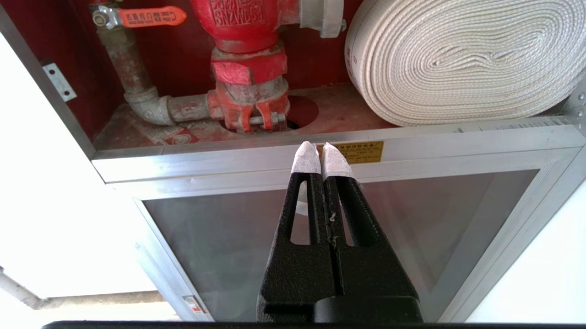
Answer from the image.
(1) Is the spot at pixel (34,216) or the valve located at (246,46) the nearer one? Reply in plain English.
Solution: The closer one is the valve located at (246,46).
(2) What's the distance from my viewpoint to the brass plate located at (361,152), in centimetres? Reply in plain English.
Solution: It's roughly 36.5 centimetres from the lens.
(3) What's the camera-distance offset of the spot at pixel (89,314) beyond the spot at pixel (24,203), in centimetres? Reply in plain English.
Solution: Just about 34.2 centimetres.
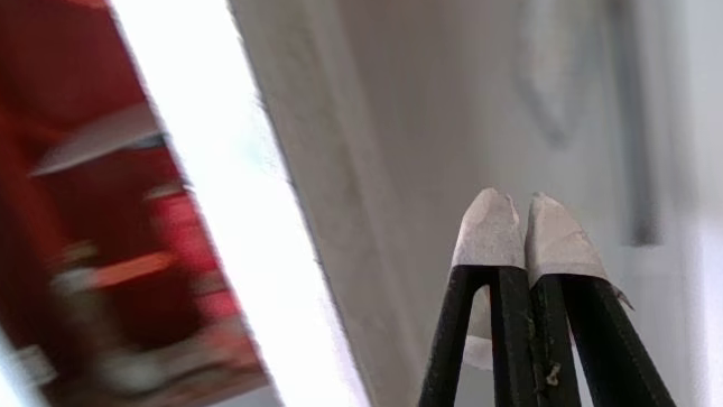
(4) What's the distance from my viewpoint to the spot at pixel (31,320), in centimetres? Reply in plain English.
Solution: It's roughly 72.8 centimetres from the lens.
